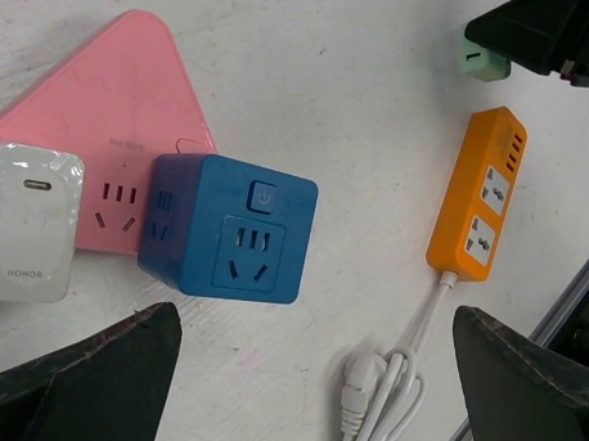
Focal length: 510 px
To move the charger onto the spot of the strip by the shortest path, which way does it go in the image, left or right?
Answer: right
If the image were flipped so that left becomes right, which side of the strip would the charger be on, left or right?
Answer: right
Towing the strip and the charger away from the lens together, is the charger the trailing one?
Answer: yes
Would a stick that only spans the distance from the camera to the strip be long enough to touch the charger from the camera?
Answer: yes
